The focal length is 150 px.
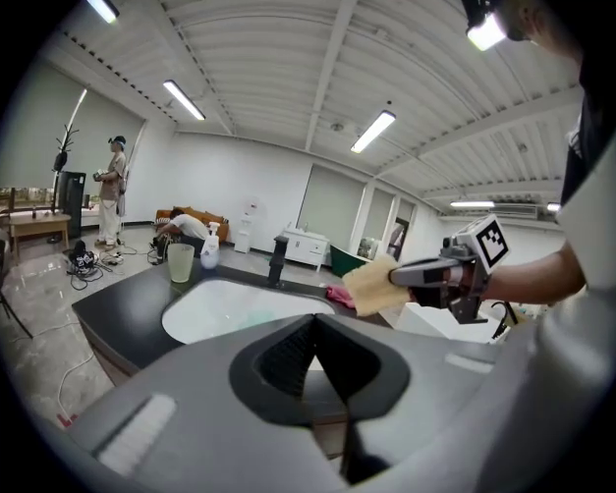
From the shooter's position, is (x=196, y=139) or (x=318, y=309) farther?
(x=196, y=139)

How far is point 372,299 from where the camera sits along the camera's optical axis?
215mm

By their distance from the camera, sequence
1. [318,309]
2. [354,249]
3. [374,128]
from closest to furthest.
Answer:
[318,309] → [374,128] → [354,249]

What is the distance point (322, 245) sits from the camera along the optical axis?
3.264 metres

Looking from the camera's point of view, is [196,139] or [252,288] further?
[196,139]

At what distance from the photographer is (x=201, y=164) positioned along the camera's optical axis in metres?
3.005

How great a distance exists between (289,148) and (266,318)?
393.6cm

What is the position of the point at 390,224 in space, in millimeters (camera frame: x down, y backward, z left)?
(-642, -3951, -2406)

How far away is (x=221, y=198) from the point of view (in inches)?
128.24

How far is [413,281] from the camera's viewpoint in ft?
0.593

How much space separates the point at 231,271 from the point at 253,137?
3729 mm

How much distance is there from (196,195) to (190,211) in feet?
1.540

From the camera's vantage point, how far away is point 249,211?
3.218 metres

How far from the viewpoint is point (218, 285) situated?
435mm

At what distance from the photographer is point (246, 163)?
10.460 feet

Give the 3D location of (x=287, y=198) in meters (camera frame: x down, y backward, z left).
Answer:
(-1.166, -3.491, 0.506)

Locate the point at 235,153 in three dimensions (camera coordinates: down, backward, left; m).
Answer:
(-2.302, -3.099, 1.815)

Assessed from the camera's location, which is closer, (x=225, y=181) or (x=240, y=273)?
(x=240, y=273)

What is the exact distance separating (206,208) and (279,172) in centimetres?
204.4

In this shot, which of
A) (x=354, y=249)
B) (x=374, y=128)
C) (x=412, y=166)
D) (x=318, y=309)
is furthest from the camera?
(x=354, y=249)

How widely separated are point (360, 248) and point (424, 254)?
2.405 meters

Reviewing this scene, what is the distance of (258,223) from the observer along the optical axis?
11.434ft

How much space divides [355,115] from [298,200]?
87.02 inches
